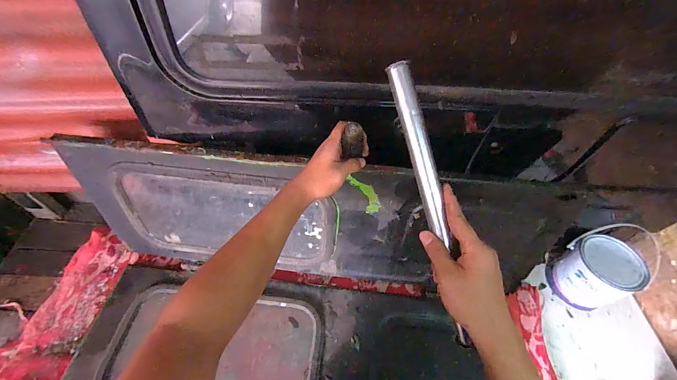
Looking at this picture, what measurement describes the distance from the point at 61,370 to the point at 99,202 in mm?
364

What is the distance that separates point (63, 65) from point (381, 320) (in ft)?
2.750

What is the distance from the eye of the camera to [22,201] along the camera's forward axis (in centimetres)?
80.5

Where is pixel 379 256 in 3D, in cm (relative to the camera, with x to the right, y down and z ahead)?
(9.6, 15.8, 71.4)

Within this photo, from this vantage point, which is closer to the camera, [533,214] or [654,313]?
[533,214]

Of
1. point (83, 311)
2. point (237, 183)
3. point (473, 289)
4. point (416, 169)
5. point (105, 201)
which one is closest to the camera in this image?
point (473, 289)

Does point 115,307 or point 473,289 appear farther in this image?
point 115,307

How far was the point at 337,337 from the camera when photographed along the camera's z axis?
2.285 ft

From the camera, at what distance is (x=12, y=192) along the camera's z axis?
0.775 meters

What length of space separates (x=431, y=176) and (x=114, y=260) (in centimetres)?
86.6

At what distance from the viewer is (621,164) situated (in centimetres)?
81.0

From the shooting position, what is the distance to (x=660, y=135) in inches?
28.70

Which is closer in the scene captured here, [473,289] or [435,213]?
[473,289]

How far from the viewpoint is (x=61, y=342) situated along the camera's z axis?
673 mm

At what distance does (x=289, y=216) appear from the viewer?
0.409 meters

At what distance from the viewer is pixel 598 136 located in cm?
52.8

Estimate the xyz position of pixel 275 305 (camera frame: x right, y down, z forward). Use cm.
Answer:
(-15.6, 28.3, 73.2)

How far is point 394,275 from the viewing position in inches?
29.91

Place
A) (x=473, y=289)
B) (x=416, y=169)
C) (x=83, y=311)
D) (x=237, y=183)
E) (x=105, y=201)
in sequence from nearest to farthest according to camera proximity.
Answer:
(x=473, y=289), (x=416, y=169), (x=237, y=183), (x=105, y=201), (x=83, y=311)

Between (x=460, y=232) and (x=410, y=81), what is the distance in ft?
0.565

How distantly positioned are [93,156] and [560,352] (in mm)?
1106

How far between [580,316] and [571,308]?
0.081ft

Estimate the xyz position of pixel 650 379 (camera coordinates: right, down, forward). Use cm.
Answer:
(71.1, 43.3, 69.0)
